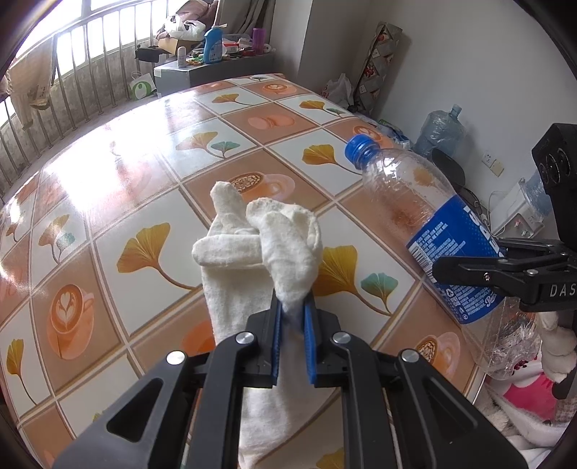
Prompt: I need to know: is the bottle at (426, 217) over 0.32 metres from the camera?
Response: nope

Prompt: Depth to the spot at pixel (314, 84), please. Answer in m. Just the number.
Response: 1.130

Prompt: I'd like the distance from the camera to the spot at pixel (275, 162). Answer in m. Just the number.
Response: 0.208

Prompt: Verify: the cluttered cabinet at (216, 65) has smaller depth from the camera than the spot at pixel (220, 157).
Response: nope

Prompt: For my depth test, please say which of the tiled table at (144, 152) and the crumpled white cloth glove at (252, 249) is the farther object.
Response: tiled table

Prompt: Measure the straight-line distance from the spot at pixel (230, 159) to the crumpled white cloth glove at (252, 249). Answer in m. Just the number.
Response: 0.116

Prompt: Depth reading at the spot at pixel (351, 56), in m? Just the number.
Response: 1.084

